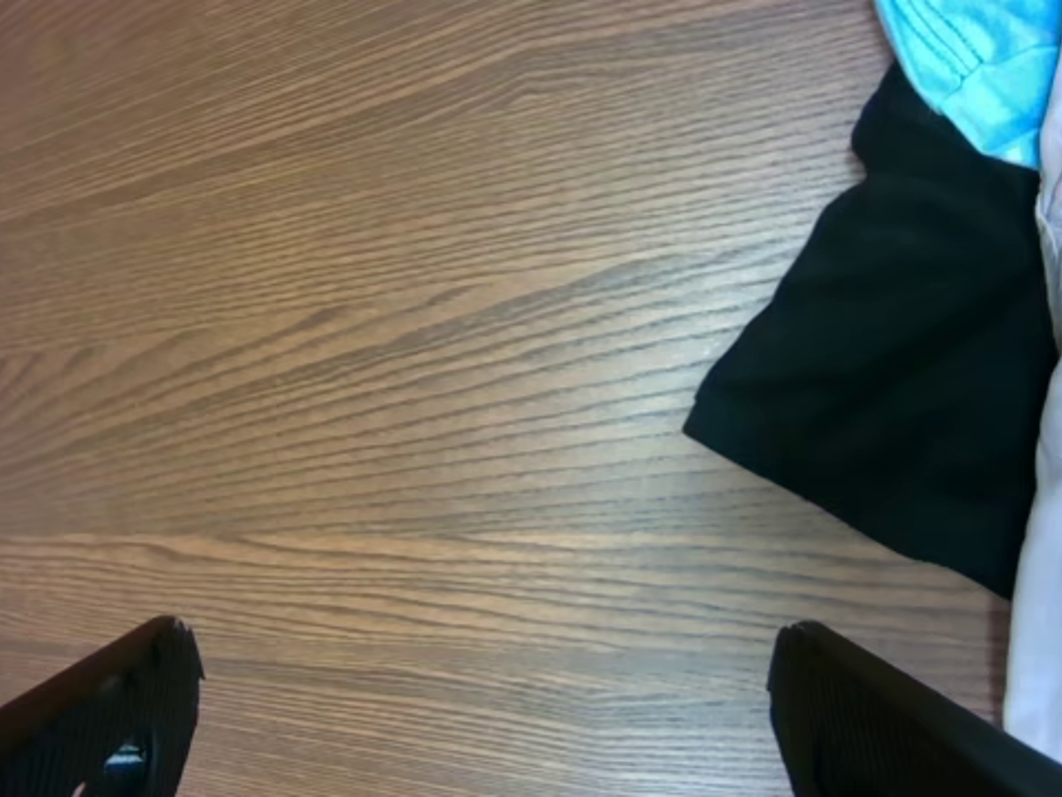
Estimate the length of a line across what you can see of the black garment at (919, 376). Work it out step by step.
True size ≈ 13.6 cm
Edge pixels: (841, 516), (1034, 173)
Size in pixels = √((1034 − 841)² + (516 − 173)²) = 394 px
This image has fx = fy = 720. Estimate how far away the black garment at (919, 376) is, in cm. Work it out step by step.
Distance = focal length × true size ÷ size in pixels = 720 × 13.6 ÷ 394 = 24.9 cm
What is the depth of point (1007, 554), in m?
0.255
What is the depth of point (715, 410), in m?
0.294
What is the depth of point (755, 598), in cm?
30.1
